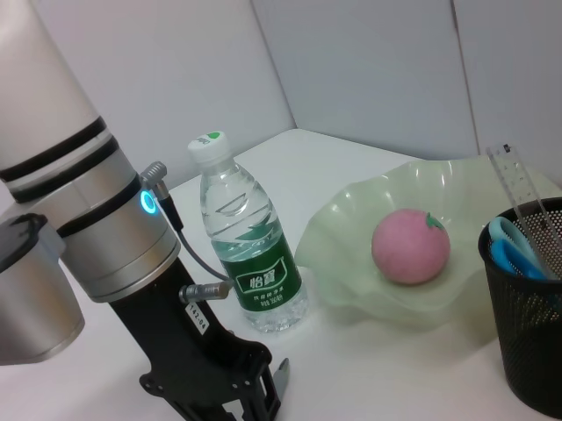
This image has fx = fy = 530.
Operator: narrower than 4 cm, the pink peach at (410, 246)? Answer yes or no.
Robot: No.
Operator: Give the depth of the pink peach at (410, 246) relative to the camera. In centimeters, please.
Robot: 42.8
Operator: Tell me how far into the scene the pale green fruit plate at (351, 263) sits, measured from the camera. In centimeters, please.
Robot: 48.5
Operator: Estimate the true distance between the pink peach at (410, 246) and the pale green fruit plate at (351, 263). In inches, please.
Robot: 2.9
